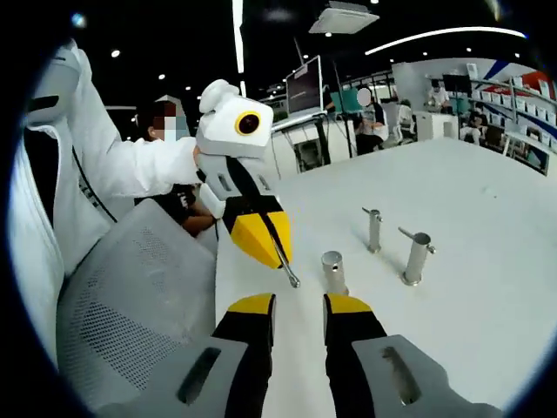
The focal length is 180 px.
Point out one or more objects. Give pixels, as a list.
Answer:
- cotter pin [286, 266]

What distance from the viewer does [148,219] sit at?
225 millimetres

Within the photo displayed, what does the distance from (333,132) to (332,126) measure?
0.078 metres

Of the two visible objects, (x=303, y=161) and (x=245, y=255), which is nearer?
(x=245, y=255)

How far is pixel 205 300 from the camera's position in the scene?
0.245 m

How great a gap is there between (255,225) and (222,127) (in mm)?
99

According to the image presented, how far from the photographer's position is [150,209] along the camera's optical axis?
0.235m

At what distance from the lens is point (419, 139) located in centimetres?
261.4

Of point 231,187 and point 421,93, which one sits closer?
point 231,187

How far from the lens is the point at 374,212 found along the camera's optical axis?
0.682 feet

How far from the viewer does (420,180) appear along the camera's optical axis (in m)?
0.370

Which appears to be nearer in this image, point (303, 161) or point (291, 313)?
point (291, 313)

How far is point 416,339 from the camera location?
115 mm

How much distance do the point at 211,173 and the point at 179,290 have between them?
0.188 metres

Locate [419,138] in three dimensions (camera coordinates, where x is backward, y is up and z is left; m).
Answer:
(-2.576, 1.372, -2.359)

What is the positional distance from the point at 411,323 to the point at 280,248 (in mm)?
154

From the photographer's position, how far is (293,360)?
137 mm

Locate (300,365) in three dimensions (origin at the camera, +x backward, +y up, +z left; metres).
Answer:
(-0.131, -0.144, -0.009)
